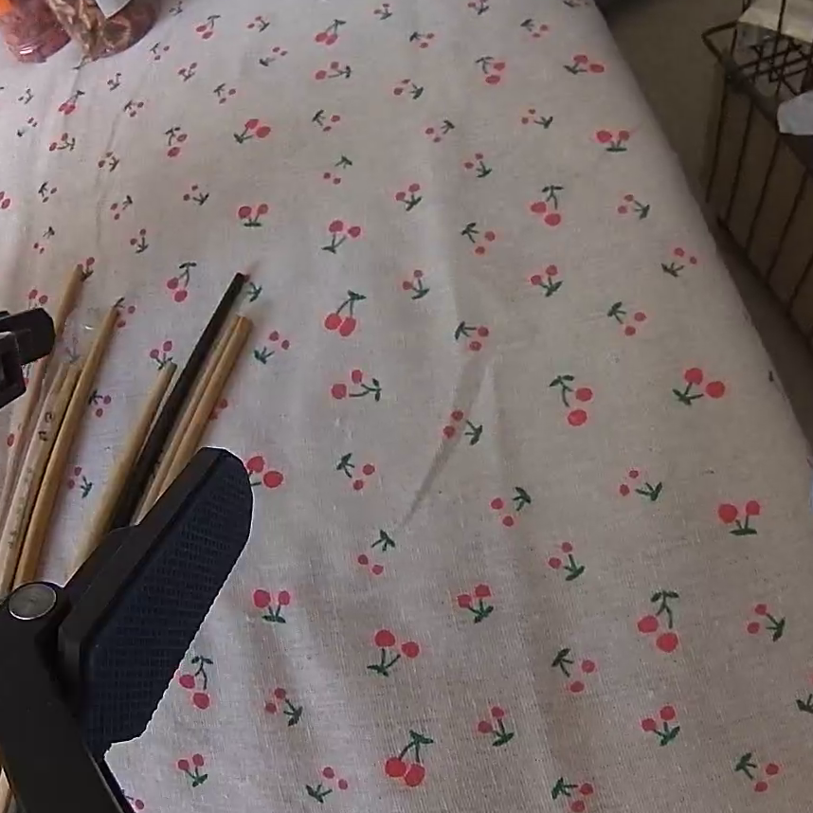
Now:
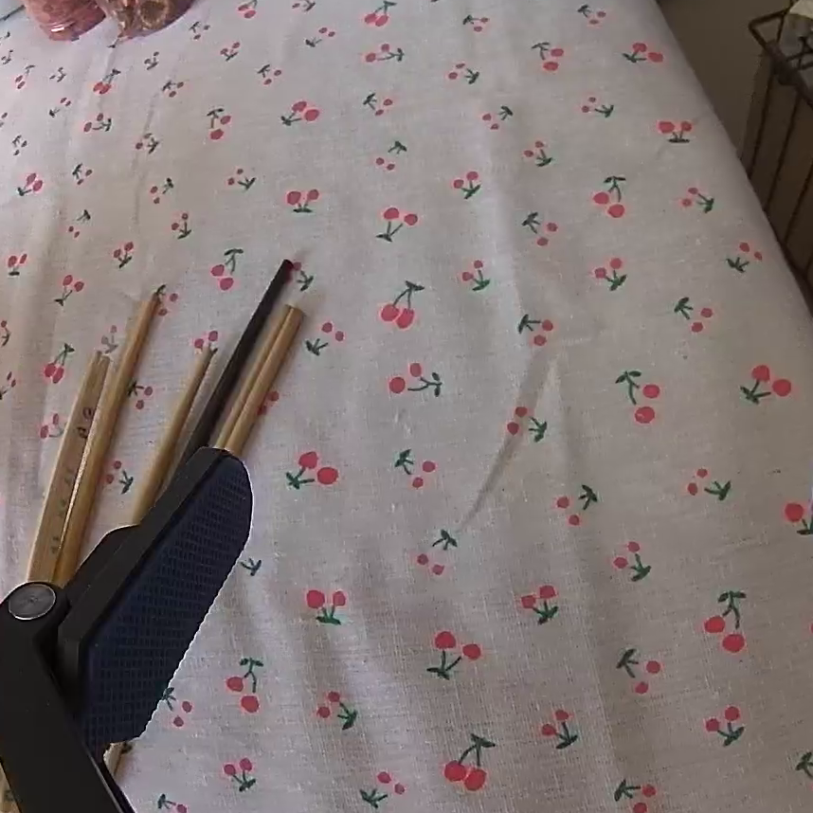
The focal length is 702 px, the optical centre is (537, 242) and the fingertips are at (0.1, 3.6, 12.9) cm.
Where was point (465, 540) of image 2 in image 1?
[403, 540]
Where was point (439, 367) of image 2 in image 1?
[379, 373]
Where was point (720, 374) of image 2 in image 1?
[652, 377]
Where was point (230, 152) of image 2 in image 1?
[186, 169]
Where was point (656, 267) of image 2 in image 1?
[591, 273]
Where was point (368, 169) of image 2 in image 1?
[315, 183]
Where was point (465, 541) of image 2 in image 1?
[403, 541]
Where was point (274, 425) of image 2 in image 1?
[223, 430]
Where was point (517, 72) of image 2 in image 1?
[460, 86]
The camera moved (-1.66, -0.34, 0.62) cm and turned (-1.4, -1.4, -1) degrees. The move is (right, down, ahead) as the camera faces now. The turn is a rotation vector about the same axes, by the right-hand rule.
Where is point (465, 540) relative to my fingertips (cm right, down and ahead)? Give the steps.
In image 1: (403, 540)
Lens distortion: too large to triangulate
Estimated depth ≈ 20.1 cm
Right of the camera ≈ -2.2 cm
Down from the camera ≈ 9.2 cm
Offset = (right, down, depth) - fingertips = (-2.2, 9.2, 20.1) - (0.1, 3.6, 12.9) = (-2.3, 5.6, 7.2) cm
If I closed now, would that point be between the fingertips? no
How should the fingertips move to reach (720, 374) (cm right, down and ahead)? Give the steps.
In image 1: (652, 377)
Lens distortion: too large to triangulate
Estimated depth ≈ 22.1 cm
Right of the camera ≈ 6.0 cm
Down from the camera ≈ 4.3 cm
Offset = (right, down, depth) - fingertips = (6.0, 4.3, 22.1) - (0.1, 3.6, 12.9) = (5.9, 0.7, 9.2) cm
If I closed now, would that point be between the fingertips? no
